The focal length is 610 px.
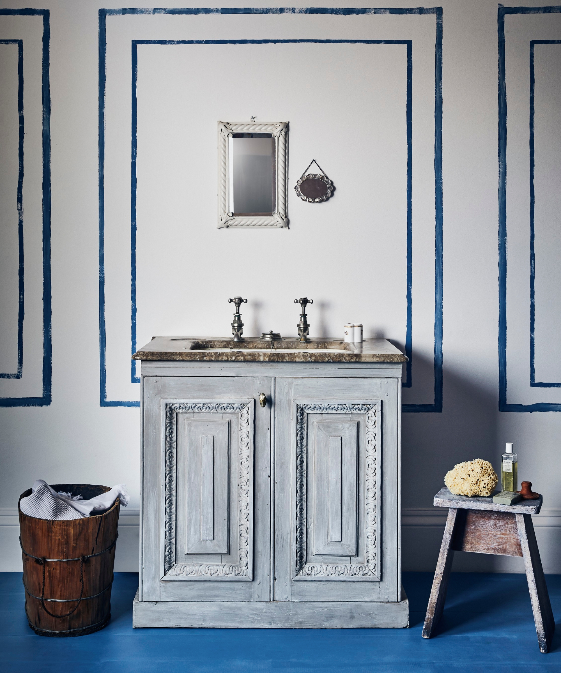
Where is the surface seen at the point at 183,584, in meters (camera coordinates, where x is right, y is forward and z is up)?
(-0.34, 2.13, -0.87)

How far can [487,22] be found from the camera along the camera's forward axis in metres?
2.58

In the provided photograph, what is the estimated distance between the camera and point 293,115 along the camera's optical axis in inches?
102

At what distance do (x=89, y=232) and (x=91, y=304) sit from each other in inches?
12.3

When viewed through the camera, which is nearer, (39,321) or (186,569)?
(186,569)

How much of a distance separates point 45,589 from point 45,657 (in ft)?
0.70

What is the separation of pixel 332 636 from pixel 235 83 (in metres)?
2.20

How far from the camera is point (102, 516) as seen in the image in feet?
6.89

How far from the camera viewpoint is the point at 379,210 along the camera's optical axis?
2.61 meters

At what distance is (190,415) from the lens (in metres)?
2.12

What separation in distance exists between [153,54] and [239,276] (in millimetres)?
1010

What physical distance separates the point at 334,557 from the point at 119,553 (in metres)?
1.02

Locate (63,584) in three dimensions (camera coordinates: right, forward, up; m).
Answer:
(-0.74, 2.08, -0.85)

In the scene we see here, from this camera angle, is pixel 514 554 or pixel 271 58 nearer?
pixel 514 554

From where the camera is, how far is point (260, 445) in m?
2.12

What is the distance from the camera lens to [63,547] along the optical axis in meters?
2.06

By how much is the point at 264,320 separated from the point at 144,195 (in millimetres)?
743

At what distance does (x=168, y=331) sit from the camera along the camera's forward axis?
2.64 metres

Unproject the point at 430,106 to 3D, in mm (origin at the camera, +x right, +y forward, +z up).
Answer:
(643, 2594, 982)

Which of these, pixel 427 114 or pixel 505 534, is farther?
pixel 427 114

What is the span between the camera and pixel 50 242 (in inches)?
103
